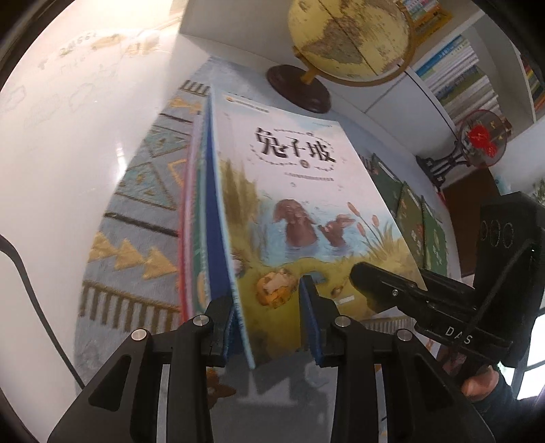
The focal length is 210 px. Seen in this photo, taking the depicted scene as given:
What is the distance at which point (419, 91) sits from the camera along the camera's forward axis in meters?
0.336

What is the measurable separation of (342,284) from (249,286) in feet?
0.238

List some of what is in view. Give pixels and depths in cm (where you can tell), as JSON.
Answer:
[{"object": "white tabletop", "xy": [68, 153]}, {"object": "patterned mat", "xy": [136, 211], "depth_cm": 14.6}, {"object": "white bookshelf", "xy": [497, 63]}, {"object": "rabbit book", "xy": [306, 204], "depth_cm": 16.9}, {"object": "globe", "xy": [347, 37]}]

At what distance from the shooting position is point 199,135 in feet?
0.641

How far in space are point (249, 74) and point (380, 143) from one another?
12.83 inches

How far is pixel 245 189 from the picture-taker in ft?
0.488

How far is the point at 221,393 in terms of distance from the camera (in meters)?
0.125

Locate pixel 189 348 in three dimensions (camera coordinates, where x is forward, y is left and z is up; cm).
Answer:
(6.0, 2.9, -4.3)

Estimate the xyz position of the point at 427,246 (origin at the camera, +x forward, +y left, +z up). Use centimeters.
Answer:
(33.1, -31.4, -4.0)

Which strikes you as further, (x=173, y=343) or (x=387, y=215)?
(x=387, y=215)

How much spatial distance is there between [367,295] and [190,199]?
0.163 metres

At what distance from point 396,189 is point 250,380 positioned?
0.391 meters

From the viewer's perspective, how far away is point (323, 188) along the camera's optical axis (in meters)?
0.185

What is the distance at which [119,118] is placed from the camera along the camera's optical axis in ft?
0.527

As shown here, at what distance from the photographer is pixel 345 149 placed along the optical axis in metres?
0.228

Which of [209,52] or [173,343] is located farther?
[209,52]

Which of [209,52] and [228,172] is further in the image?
[209,52]

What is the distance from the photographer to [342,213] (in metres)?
0.178
